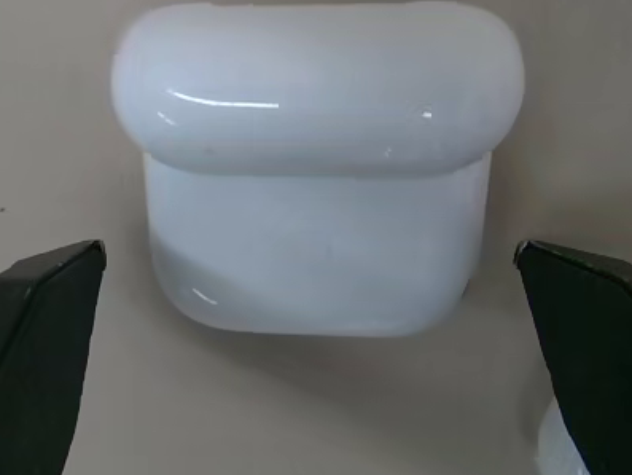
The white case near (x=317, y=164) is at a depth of 2.9 inches.
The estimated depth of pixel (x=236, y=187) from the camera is 3.3 inches.
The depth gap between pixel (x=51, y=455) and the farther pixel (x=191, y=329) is 1.3 inches.
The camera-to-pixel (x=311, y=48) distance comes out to 2.9 inches.
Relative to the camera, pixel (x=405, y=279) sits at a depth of 3.6 inches.
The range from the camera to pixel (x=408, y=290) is 3.6 inches.
